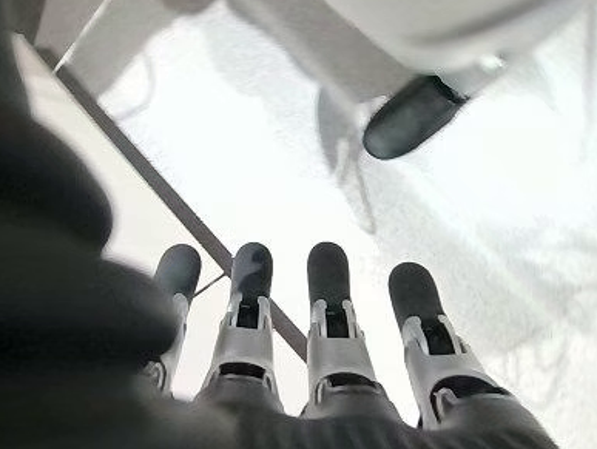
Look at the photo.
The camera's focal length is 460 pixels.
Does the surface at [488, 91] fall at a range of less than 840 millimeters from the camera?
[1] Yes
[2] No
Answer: [1]
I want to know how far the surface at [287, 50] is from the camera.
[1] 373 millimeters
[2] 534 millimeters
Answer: [2]
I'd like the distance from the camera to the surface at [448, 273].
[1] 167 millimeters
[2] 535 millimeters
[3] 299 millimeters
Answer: [2]
